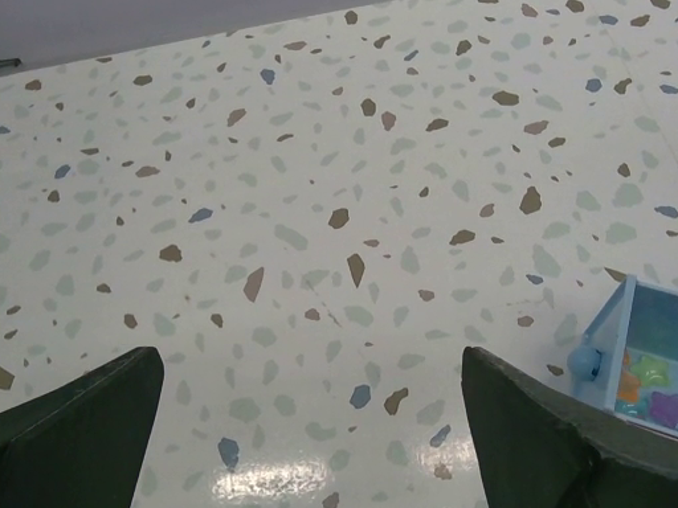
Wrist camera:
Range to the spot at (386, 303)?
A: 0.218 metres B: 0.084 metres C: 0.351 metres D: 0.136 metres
C
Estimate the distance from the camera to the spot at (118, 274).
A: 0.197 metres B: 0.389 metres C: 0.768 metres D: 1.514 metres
B
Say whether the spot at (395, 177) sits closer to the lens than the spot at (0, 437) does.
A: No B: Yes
A
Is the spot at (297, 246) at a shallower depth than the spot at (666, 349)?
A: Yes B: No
B
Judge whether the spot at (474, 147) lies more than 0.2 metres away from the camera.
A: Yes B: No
A
